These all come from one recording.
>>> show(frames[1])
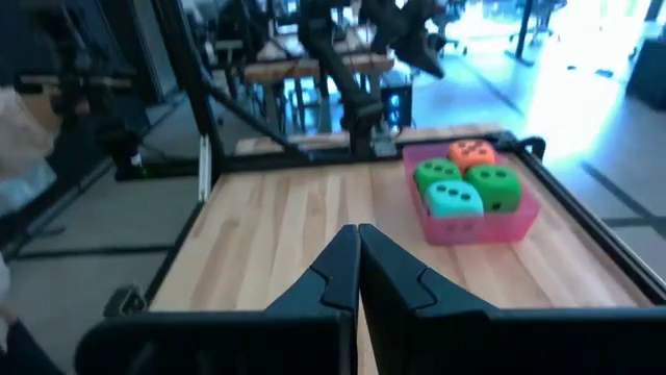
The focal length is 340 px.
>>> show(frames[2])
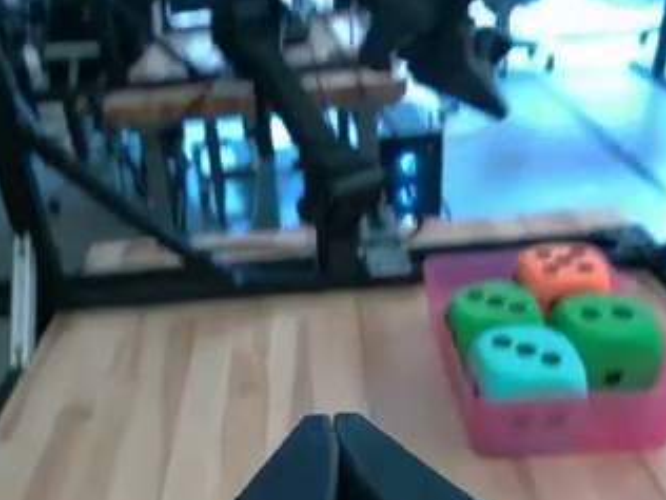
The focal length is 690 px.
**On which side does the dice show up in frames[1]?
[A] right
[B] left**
A

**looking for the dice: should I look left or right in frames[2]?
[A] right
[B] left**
A

